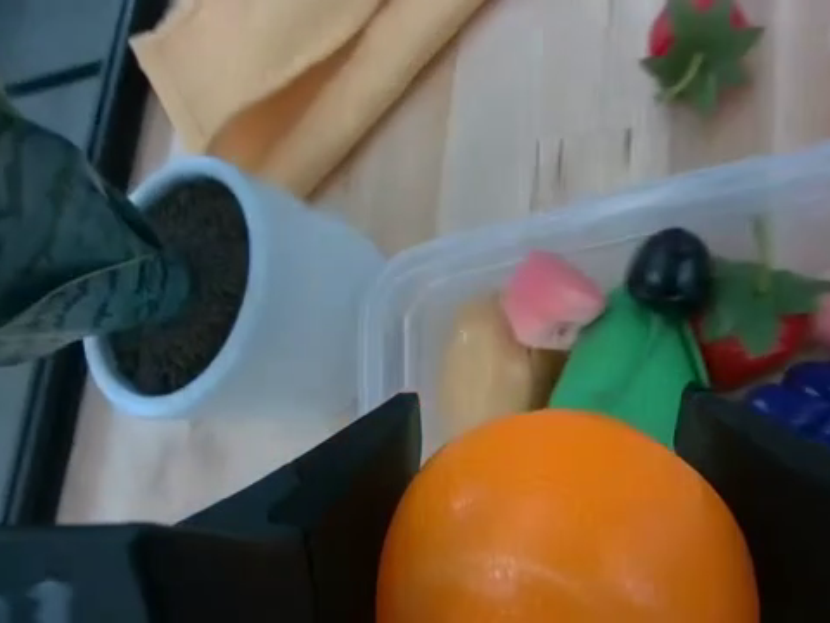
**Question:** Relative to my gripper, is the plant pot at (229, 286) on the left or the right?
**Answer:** Left

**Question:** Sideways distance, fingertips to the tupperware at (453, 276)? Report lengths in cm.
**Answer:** Left 2.3 cm

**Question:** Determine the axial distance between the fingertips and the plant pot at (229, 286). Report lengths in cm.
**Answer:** 8.3 cm

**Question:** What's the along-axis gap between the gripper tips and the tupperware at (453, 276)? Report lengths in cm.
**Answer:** 7.8 cm

